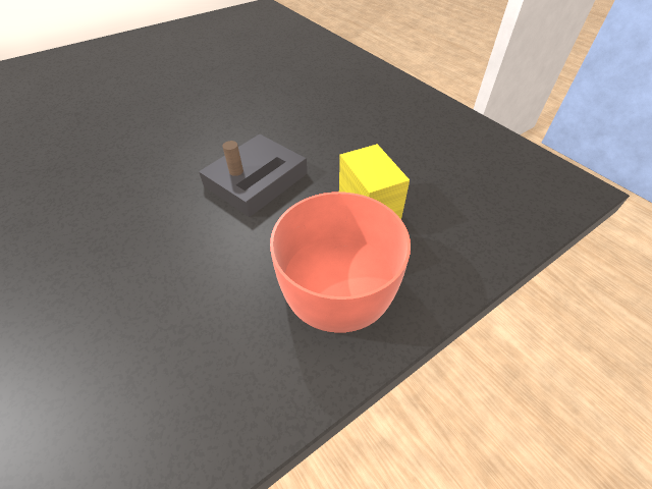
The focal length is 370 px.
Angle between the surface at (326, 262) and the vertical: 90 deg
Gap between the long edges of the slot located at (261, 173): 1.5 cm
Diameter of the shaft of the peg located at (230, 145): 1.6 cm
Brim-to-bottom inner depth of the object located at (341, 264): 5.5 cm
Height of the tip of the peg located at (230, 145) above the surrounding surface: 3.5 cm
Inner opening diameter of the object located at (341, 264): 10.8 cm
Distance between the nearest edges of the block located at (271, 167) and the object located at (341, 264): 7.4 cm
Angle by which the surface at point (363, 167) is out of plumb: 90 deg
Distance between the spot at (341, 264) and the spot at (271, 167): 16.0 cm
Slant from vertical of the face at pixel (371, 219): 3 deg
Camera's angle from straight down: 40 deg
